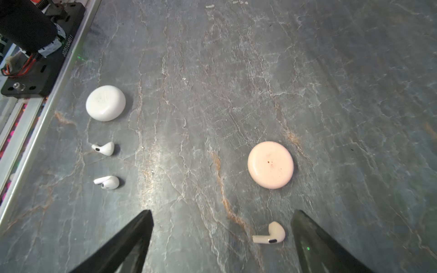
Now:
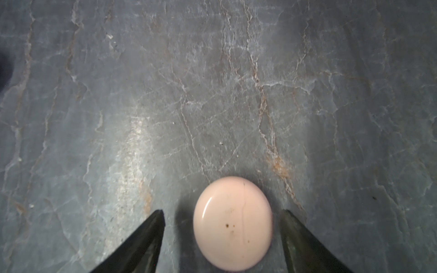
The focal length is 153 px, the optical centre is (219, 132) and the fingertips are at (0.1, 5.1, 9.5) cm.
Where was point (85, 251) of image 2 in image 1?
[185, 193]
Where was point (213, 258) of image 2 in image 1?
[262, 182]
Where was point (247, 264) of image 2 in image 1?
[282, 181]
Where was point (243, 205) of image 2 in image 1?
[275, 151]
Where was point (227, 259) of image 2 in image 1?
[270, 178]
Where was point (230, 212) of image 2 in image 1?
[269, 155]
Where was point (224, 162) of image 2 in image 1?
[258, 138]
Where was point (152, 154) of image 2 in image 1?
[216, 137]
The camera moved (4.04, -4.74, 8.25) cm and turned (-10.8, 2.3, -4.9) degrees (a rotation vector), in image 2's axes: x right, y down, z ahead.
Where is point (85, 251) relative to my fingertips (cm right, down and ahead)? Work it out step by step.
In image 1: (185, 193)
Lens distortion: small
Corrected for the turn = (185, 193) rotated by (10.8, -2.3, 4.9) degrees = (177, 159)
Parallax in x = 177 - 85 = 92 px
Pixels from centre = 177 - 219 = -42 px
Depth = (focal length · move right - pixels from centre · move ahead) / parallax = (153 · 4.04 - (-42) · 8.25) / 92 = (618.12 - (-346.5)) / 92 = 964.62 / 92 = 10.5 cm
Right of the camera ≈ -9.3 cm
Down from the camera ≈ 7.6 cm
From the fingertips = (right, down, depth) - fingertips = (-9.3, 7.6, 10.5) - (0.1, 5.1, 9.5) = (-9.4, 2.5, 1.0) cm
Between the fingers? no
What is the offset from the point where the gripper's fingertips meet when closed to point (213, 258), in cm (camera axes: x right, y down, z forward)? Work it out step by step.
In image 1: (262, 182)
Lens distortion: small
Corrected for the turn = (262, 182) rotated by (10.8, -2.3, 4.9) degrees = (251, 154)
Parallax in y = 154 - 258 = -104 px
Pixels from centre = 154 - 132 = 22 px
Depth = (focal length · move down - pixels from centre · move ahead) / parallax = (153 · (-4.74) - 22 · 8.25) / (-104) = (-725.22 - 181.5) / (-104) = -906.72 / (-104) = 8.7 cm
Right of the camera ≈ -0.4 cm
Down from the camera ≈ 6.7 cm
From the fingertips = (right, down, depth) - fingertips = (-0.4, 6.7, 8.7) - (0.1, 5.1, 9.5) = (-0.5, 1.6, -0.8) cm
Between the fingers? maybe
